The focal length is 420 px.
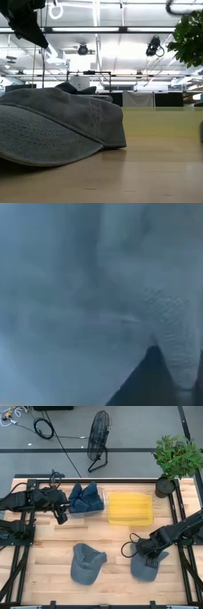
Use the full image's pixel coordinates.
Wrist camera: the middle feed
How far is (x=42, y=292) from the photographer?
5.48 inches

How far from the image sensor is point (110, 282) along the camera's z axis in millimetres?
127

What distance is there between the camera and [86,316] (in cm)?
13.4

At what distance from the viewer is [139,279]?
0.120m

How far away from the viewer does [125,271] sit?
12.4 centimetres

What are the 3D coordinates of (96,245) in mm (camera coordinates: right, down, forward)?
(-1, -18, 129)

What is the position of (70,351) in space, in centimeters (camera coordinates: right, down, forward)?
(-1.0, 1.6, 13.9)

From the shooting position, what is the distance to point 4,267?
0.144 meters

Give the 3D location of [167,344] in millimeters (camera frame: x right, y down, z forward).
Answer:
(17, 10, 103)

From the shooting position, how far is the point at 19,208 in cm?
13.6

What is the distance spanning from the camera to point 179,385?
0.090 m

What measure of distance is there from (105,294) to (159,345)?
1.21 inches

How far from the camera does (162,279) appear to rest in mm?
119

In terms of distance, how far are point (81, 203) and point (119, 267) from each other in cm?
2.3

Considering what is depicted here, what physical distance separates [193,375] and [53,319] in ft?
0.211
